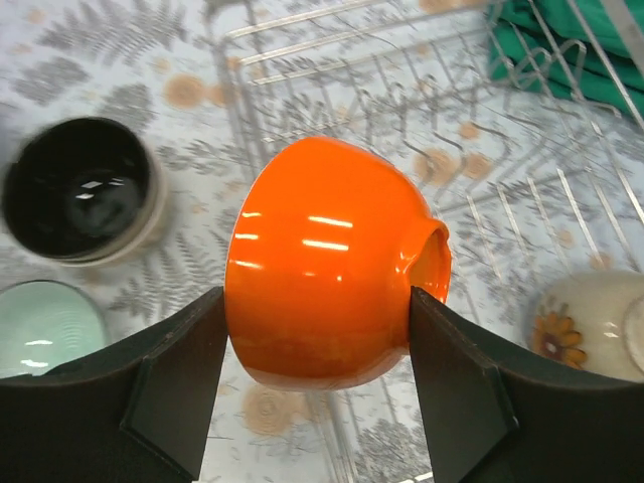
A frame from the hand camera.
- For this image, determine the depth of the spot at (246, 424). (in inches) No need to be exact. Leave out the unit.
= 13
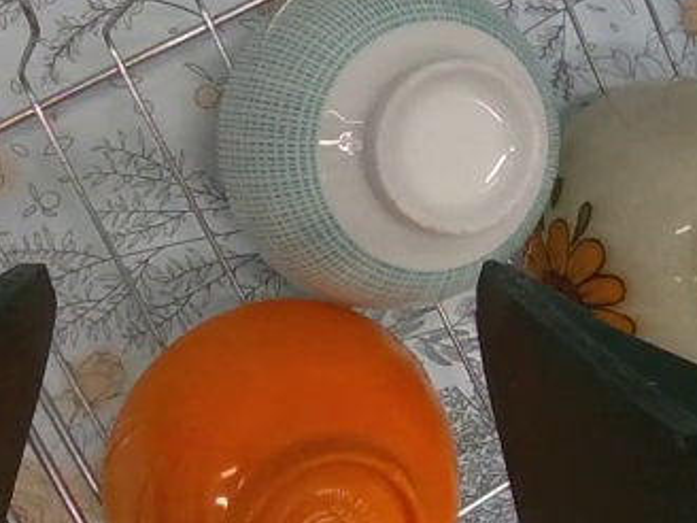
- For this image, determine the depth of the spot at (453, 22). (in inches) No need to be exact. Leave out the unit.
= 9
